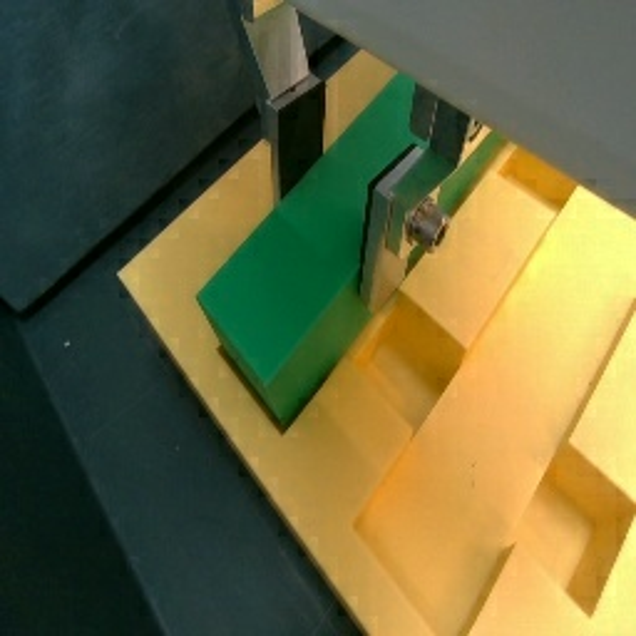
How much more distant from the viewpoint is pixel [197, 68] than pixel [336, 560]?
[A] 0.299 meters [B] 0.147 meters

B

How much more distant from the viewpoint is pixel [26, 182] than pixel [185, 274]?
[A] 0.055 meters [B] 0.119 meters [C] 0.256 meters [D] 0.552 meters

A

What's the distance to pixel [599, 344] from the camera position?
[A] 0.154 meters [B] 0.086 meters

A

